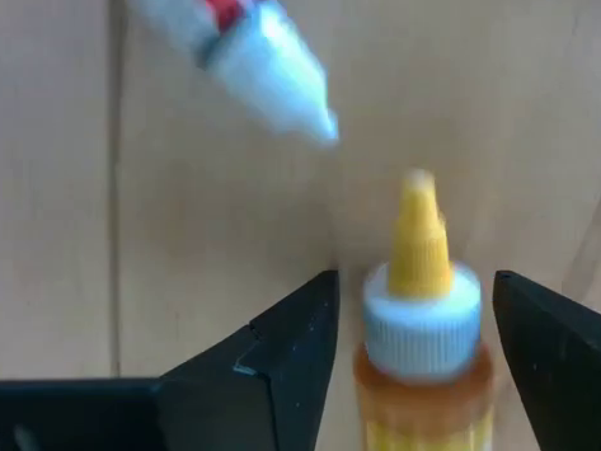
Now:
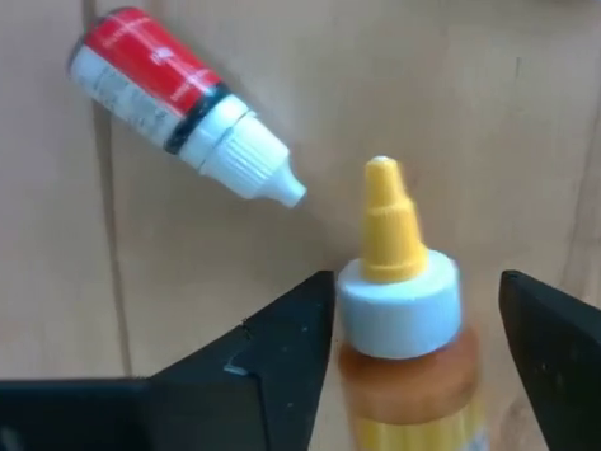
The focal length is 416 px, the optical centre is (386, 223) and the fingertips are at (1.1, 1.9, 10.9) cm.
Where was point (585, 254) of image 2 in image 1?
[599, 247]
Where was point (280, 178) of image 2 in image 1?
[316, 110]
